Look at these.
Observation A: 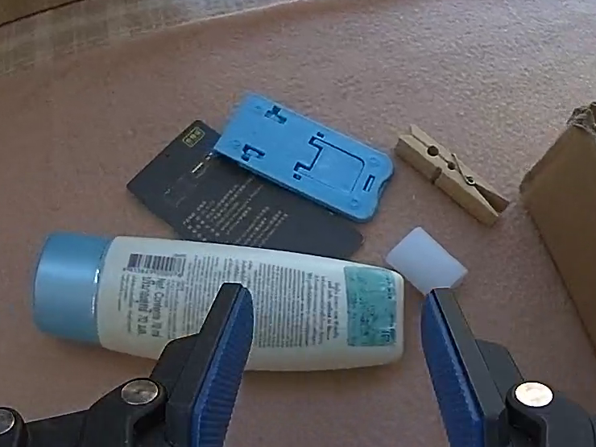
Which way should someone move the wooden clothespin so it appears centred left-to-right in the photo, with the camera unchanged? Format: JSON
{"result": "left"}

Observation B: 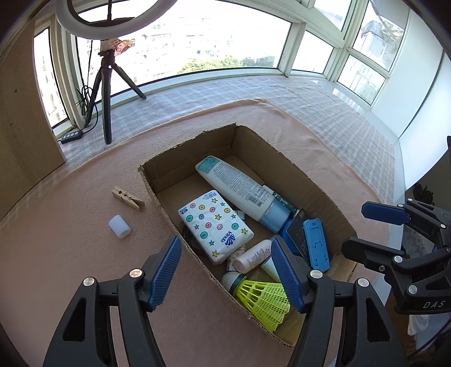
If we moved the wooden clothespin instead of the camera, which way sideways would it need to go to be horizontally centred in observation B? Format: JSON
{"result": "right"}

